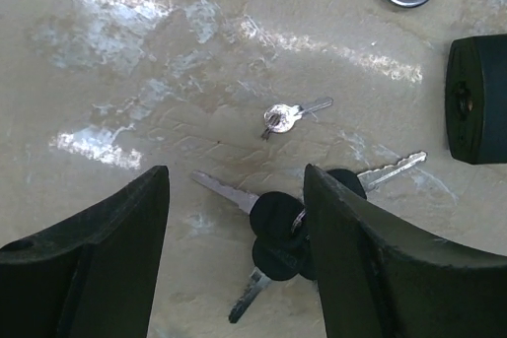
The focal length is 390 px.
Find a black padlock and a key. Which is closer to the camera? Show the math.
Black padlock: at (494, 75), depth ≈ 16.2 cm
Key: at (280, 117), depth ≈ 19.5 cm
Depths: 16.2 < 19.5
Closer: black padlock
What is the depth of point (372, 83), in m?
0.19
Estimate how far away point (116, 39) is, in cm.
19.4
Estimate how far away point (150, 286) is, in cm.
12.1
